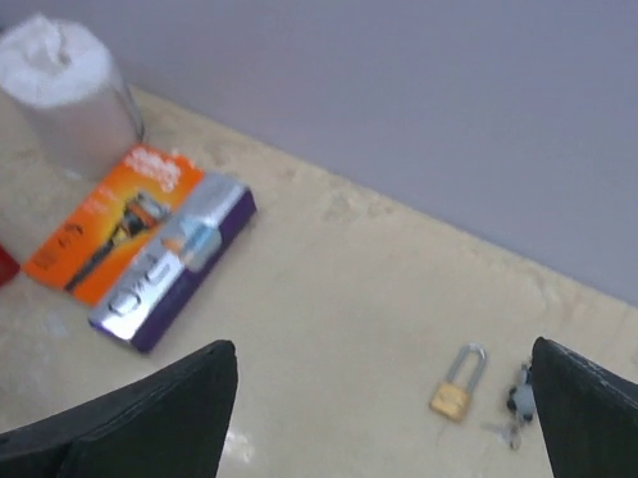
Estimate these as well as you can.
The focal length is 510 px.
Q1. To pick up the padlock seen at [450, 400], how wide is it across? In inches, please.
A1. approx. 1.1 inches

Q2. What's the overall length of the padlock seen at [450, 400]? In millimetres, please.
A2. approx. 77 millimetres

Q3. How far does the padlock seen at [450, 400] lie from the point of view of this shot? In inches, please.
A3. approx. 17.8 inches

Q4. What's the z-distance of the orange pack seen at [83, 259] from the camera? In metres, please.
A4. approx. 0.479 metres

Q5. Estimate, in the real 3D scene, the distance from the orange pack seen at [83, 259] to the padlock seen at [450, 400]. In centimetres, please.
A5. approx. 37.1 centimetres

